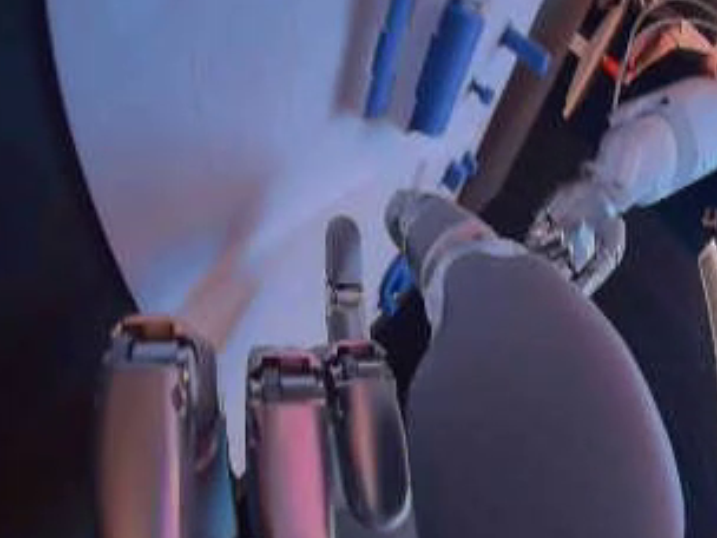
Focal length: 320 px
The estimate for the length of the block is 6.3 centimeters.
